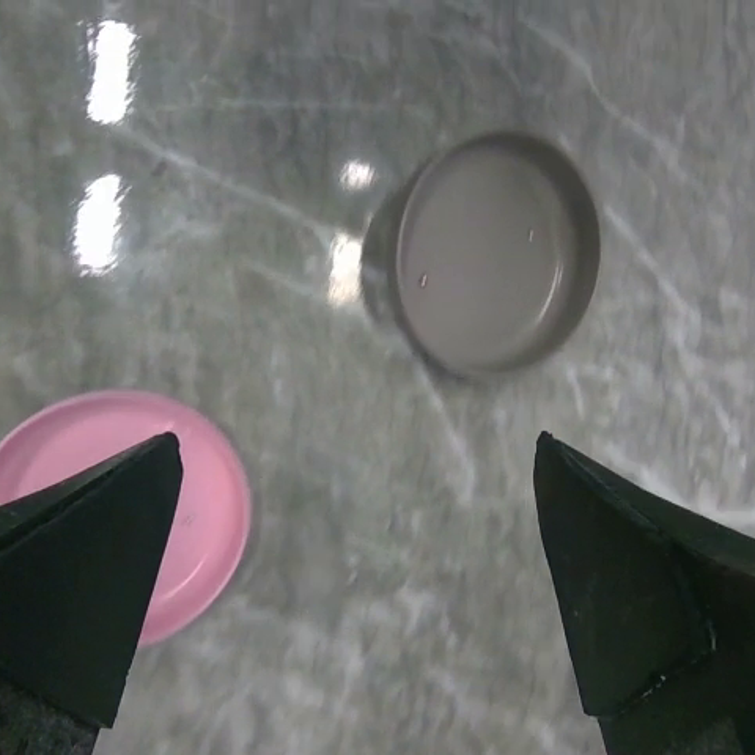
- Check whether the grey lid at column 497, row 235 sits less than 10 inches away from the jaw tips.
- yes
